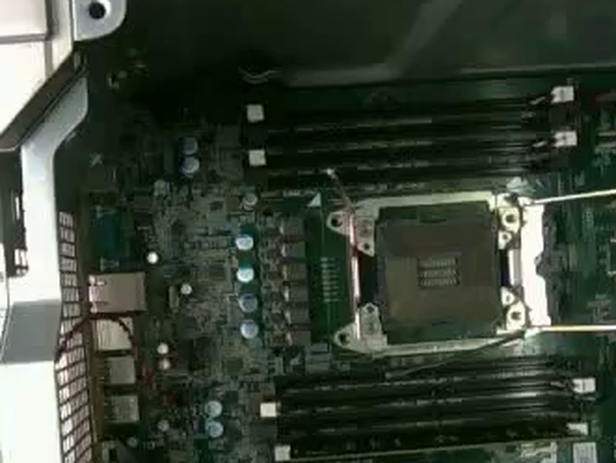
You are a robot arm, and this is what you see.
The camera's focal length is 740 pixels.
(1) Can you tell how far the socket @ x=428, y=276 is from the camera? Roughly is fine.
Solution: about 36 cm
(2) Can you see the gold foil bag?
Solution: no
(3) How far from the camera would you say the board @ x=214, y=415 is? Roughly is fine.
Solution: about 34 cm
